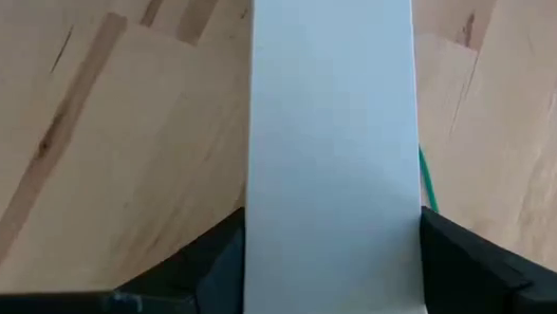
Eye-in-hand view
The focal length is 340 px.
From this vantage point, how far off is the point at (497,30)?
17.3 cm.
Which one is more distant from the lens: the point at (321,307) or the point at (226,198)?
The point at (226,198).
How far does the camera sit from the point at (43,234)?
14.8 cm.
